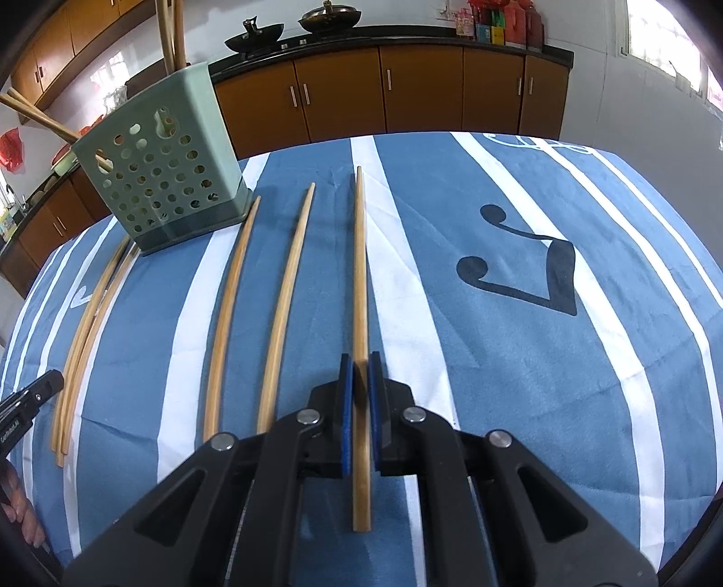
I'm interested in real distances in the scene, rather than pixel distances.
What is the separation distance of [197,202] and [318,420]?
20.8 centimetres

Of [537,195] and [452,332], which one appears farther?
[537,195]

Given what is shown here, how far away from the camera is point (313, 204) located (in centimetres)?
22.1

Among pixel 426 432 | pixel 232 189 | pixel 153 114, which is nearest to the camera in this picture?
pixel 426 432

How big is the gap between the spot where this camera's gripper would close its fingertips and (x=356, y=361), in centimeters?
0.6

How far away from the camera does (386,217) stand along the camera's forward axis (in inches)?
7.90

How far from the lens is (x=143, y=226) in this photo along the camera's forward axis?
0.639 ft

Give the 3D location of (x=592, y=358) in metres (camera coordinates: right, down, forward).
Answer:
(0.131, 0.036, 0.113)

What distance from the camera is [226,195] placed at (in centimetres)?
20.0

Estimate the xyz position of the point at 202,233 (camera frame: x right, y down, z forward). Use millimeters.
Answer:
(-142, -55, 218)

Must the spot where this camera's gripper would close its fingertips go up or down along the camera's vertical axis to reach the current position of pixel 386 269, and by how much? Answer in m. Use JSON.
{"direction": "up", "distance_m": 0.052}

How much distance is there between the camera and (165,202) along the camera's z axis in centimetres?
18.5

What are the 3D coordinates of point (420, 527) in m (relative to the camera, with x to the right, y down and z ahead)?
(0.025, 0.096, 0.082)

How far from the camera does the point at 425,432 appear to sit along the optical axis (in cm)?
6.7

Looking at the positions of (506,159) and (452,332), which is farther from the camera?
(506,159)

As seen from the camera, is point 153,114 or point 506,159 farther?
point 506,159

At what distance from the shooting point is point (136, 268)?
0.678ft

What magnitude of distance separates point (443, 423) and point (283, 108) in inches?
53.46

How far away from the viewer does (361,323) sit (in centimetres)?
14.3

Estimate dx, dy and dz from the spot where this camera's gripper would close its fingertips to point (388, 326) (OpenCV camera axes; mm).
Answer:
(14, -20, 14)

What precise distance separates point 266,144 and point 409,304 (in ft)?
4.37

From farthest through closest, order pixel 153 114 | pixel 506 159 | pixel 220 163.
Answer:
pixel 506 159, pixel 220 163, pixel 153 114

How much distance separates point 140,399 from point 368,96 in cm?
136.0

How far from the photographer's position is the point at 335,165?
0.861 feet

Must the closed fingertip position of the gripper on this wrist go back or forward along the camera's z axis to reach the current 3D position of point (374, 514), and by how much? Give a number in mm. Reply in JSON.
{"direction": "back", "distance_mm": 41}

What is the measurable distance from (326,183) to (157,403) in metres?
0.23

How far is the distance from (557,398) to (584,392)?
0.76 inches
